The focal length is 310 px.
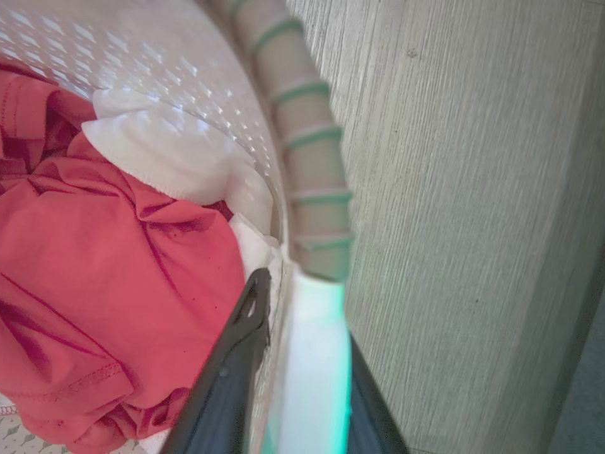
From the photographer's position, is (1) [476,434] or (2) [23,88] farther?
(1) [476,434]

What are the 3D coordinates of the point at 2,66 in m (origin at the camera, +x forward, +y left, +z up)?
(0.152, 0.160, 0.086)

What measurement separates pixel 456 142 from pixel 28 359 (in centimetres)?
28.6

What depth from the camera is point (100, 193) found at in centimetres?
16.4

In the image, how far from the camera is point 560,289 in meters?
0.220

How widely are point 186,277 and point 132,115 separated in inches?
3.51

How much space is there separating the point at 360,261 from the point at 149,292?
0.146 m

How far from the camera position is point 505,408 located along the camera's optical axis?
227 millimetres

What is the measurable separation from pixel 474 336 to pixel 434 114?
15.8cm

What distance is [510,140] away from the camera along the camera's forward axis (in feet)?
0.718

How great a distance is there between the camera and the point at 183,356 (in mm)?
171

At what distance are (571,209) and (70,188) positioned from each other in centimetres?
31.0

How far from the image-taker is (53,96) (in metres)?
0.161

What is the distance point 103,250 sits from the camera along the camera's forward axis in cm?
15.9

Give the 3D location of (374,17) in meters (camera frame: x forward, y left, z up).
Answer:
(0.225, -0.051, 0.150)

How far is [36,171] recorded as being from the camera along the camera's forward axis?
16.5 centimetres

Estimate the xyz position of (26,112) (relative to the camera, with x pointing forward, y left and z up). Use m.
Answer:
(0.157, 0.149, 0.062)

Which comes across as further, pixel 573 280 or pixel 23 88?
pixel 573 280

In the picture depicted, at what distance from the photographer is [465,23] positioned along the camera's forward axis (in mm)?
219

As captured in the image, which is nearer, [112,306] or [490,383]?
[112,306]

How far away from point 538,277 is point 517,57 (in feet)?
0.492
